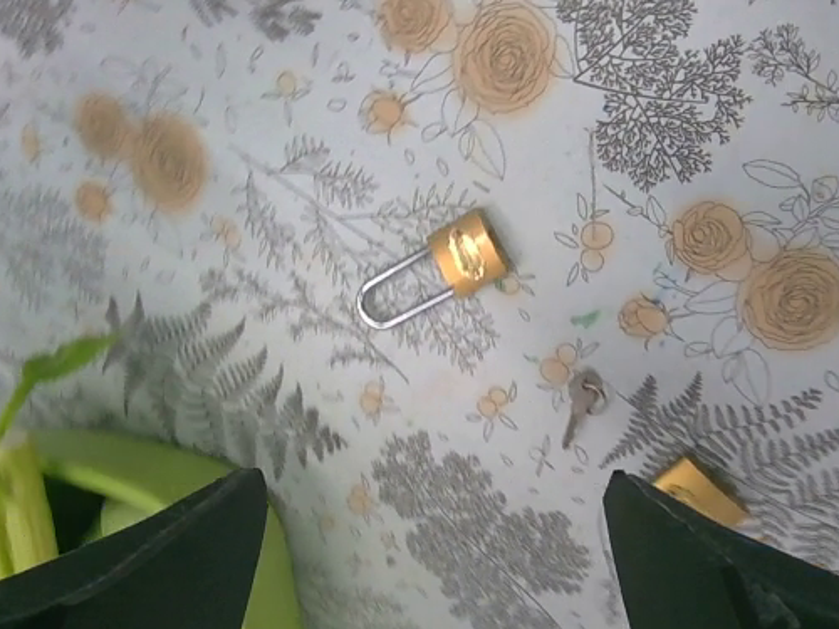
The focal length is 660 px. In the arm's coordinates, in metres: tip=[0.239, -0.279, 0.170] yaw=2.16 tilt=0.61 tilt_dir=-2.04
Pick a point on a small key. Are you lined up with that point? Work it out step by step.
Small key: pixel (586, 384)
Spot straight below the gripper: (555, 332)
Gap right in the picture ≈ 0.015 m
Gap up in the picture ≈ -0.022 m
Picture right, in the arm's axes = (cos(yaw), sin(yaw)) = (cos(2.16), sin(2.16)) = (-0.556, 0.831)
Picture up, in the arm's axes = (-sin(yaw), cos(yaw)) = (-0.831, -0.556)
Move = gap right × picture right + gap up × picture up = 0.015 × (-0.556, 0.831) + (-0.022) × (-0.831, -0.556) = (0.010, 0.025) m
New position = tip + move = (0.239, -0.279) + (0.010, 0.025) = (0.249, -0.254) m
Length of the move = √(0.010² + 0.025²) = 0.027 m
Lined up (within 0.02 m)? 0.027 ≥ 0.02, so no
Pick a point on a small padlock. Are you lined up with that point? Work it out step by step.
Small padlock: pixel (467, 252)
Spot straight below the gripper: (555, 332)
Gap right in the picture ≈ -0.037 m
Gap up in the picture ≈ 0.033 m
Picture right, in the arm's axes = (cos(yaw), sin(yaw)) = (cos(2.16), sin(2.16)) = (-0.556, 0.831)
Picture up, in the arm's axes = (-sin(yaw), cos(yaw)) = (-0.831, -0.556)
Move = gap right × picture right + gap up × picture up = -0.037 × (-0.556, 0.831) + 0.033 × (-0.831, -0.556) = (-0.007, -0.049) m
New position = tip + move = (0.239, -0.279) + (-0.007, -0.049) = (0.232, -0.328) m
Length of the move = √((-0.007)² + (-0.049)²) = 0.049 m
Lined up (within 0.02 m)? 0.049 ≥ 0.02, so no
